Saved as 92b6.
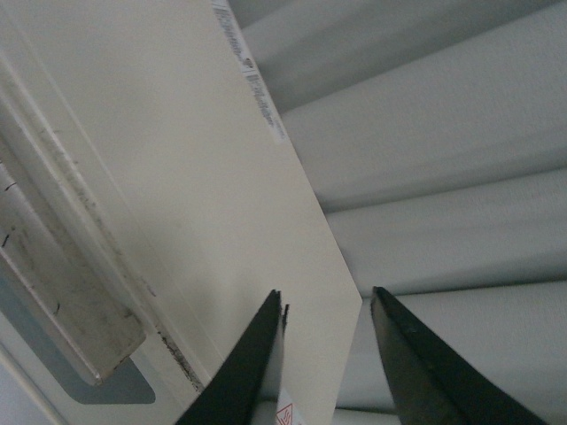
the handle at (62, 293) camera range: 5 in
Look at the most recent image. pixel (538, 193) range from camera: 10 in
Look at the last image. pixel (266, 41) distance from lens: 11 in
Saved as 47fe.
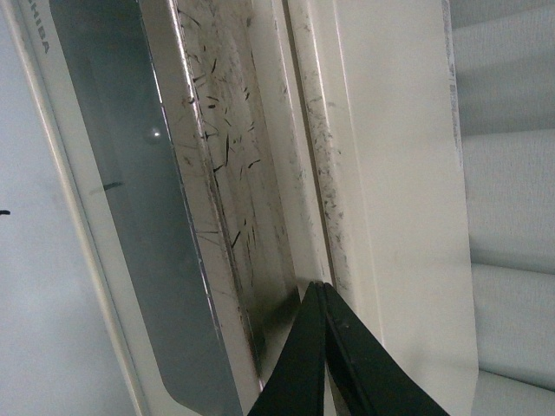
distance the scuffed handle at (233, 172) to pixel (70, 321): 8 in
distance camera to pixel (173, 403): 8 in
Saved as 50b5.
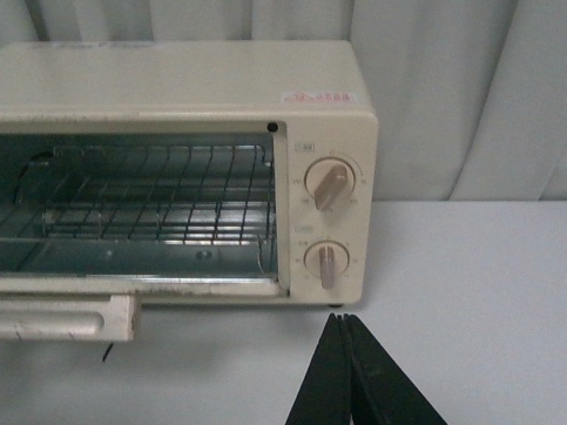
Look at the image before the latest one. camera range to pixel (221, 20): 3 in
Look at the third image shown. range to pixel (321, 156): 13 in
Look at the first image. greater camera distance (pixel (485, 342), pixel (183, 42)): pixel (485, 342)
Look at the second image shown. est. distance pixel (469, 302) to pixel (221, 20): 11 in
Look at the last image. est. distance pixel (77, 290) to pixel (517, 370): 14 in
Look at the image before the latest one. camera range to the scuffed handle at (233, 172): 3 in
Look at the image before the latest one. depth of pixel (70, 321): 9 in
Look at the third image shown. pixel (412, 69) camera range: 19 in
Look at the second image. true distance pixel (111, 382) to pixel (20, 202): 5 in
